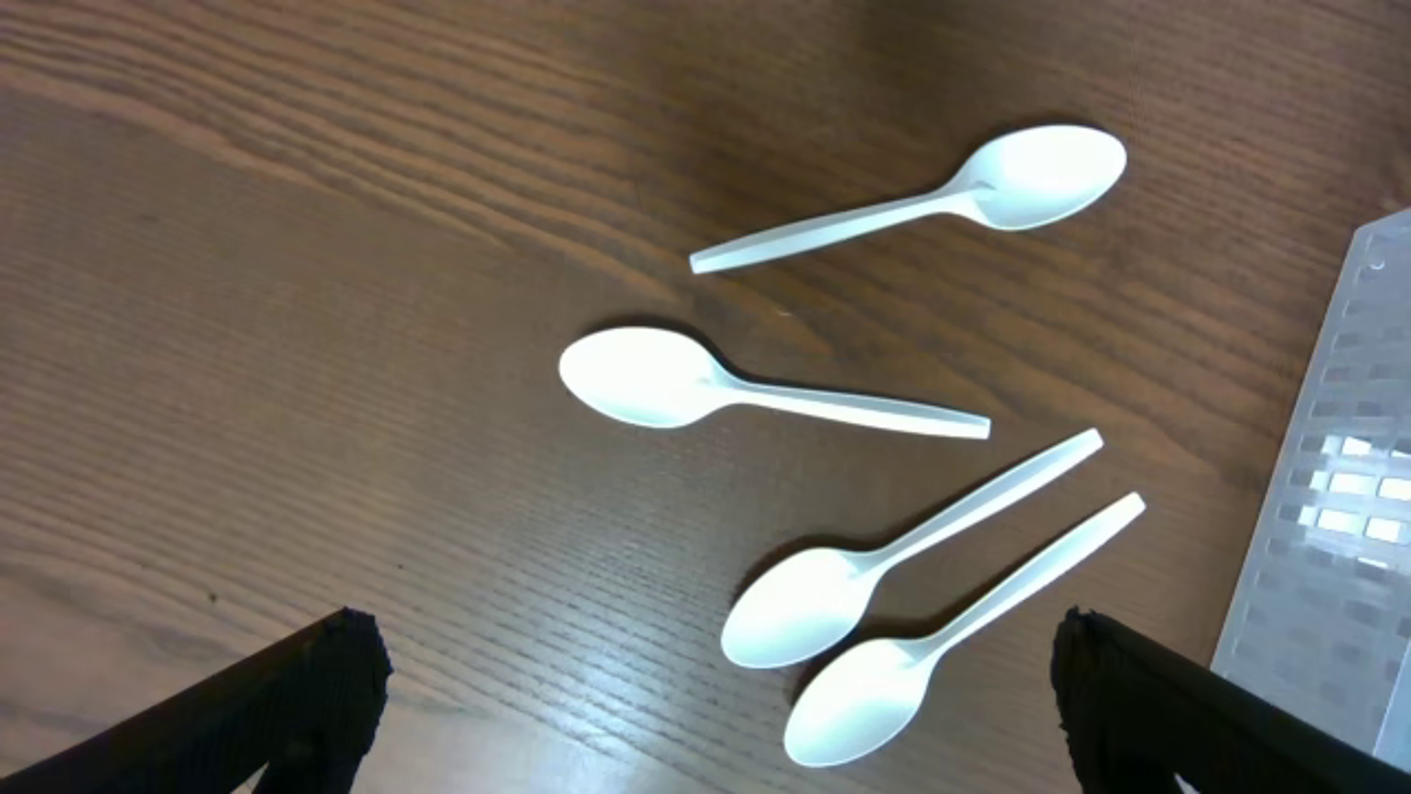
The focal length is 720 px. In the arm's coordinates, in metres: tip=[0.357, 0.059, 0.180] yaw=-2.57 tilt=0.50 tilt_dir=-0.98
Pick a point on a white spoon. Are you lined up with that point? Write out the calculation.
White spoon: pixel (854, 709)
Going straight down, the gripper lands at: (711, 501)
Gap right in the image: about 0.058 m
Gap up in the image: about -0.079 m
Image right, in the arm's axes = (cos(yaw), sin(yaw)) = (cos(-2.57), sin(-2.57)) = (-0.841, -0.541)
Image up, in the arm's axes = (-sin(yaw), cos(yaw)) = (0.541, -0.841)
Move = gap right * image right + gap up * image up = 0.058 * (-0.841, -0.541) + (-0.079) * (0.541, -0.841) = (-0.092, 0.035) m
Goal = tip + move = (0.357, 0.059) + (-0.092, 0.035) = (0.265, 0.094) m
Distance to move = sqrt((-0.092)^2 + 0.035^2) = 0.098 m
Lined up (within 0.02 m)? 0.098 >= 0.02, so no
